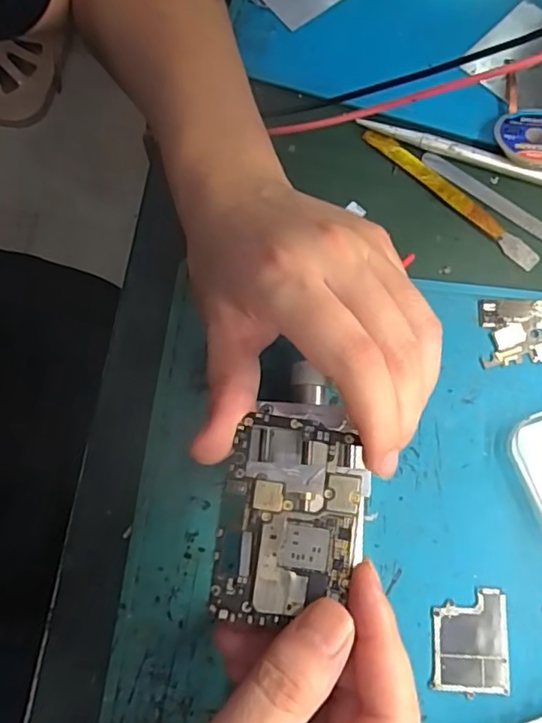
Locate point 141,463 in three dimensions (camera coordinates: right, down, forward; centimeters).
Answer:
(-6.5, 5.1, 29.3)

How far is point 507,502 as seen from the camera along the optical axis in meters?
0.277

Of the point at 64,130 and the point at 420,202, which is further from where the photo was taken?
the point at 64,130

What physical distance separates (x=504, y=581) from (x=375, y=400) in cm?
13.7

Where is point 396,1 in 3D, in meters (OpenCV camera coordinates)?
(0.078, -0.224, 0.353)

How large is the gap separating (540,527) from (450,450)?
0.055 meters

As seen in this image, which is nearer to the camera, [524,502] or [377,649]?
[377,649]

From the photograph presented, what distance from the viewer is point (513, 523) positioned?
0.274m

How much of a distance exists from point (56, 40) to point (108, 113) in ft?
0.617

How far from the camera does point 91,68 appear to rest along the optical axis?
1.173 meters

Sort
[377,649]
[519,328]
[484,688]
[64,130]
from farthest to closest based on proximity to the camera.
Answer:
[64,130] > [519,328] > [484,688] > [377,649]

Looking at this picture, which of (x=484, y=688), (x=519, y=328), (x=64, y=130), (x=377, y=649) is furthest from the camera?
(x=64, y=130)

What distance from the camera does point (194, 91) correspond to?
0.279m

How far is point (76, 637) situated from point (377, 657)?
0.159 metres

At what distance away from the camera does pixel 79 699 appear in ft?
0.872

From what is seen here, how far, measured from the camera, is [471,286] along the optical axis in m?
0.307

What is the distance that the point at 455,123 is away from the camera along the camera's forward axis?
1.096 feet

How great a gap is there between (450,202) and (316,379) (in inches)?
5.32

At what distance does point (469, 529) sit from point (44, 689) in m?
0.210

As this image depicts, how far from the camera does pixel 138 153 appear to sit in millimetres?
1184

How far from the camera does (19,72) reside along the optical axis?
120.8 centimetres

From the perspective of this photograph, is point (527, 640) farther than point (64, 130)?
No

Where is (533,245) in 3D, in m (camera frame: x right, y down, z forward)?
(0.147, -0.065, 0.315)
